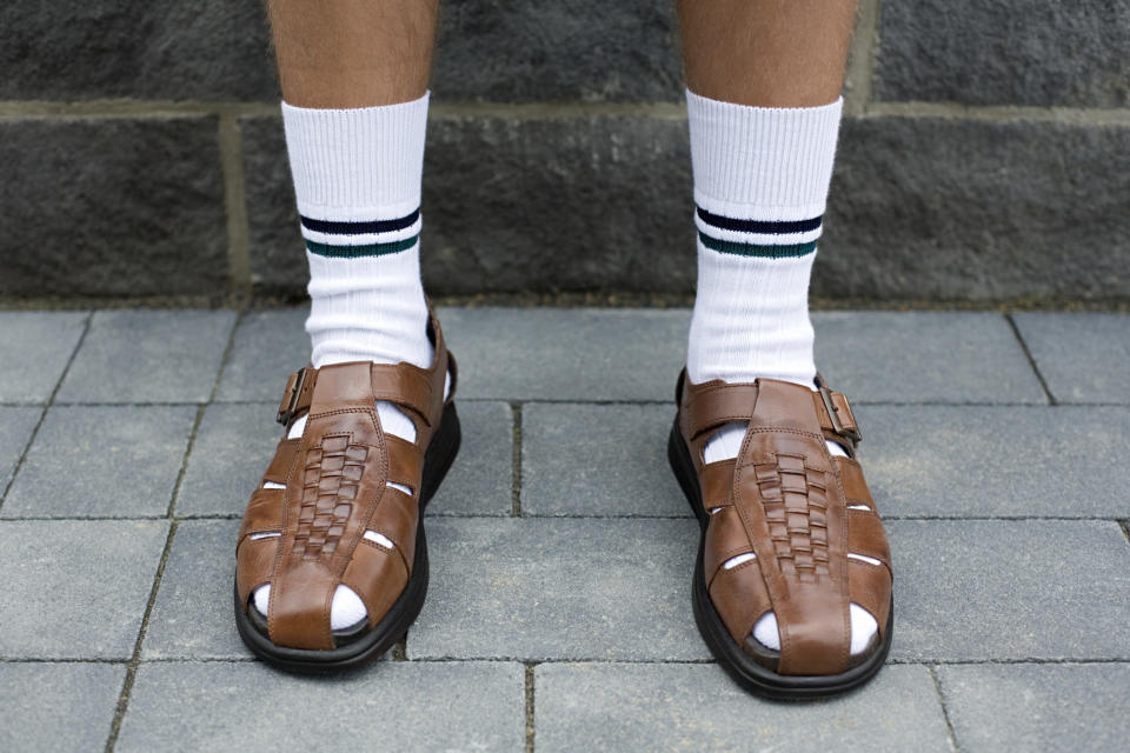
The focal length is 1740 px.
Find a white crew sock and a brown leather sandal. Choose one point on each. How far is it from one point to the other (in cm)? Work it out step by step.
White crew sock: pixel (757, 259), depth: about 112.9 cm
Brown leather sandal: pixel (341, 511), depth: about 108.9 cm
Difference across the image: about 31.0 cm
Depth difference = 112.9 - 108.9 = 4.0 cm
Distance = sqrt(difference across the image^2 + depth difference^2) = sqrt(31.0^2 + 4.0^2) = 31.3 cm
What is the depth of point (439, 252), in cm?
149.0
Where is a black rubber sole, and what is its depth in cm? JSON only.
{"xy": [722, 635], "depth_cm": 106.5}
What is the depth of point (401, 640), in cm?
108.5
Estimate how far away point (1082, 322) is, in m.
1.472
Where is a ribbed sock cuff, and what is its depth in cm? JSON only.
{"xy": [762, 158], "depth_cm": 110.6}
